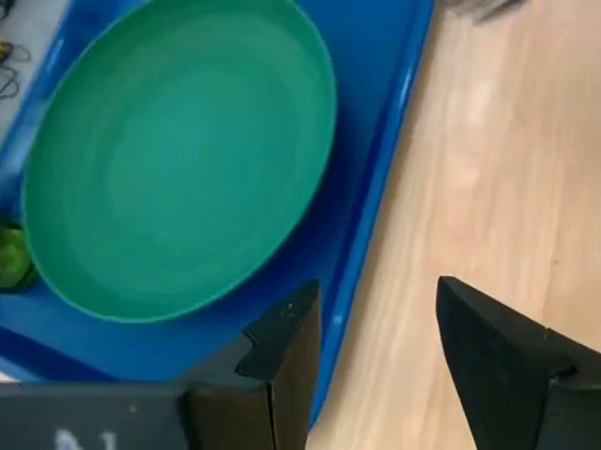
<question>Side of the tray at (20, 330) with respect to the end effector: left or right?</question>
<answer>left</answer>
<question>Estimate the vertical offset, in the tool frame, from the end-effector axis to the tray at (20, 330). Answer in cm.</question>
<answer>down by 13</answer>
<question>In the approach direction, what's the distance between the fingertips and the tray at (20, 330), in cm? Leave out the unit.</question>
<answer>18</answer>
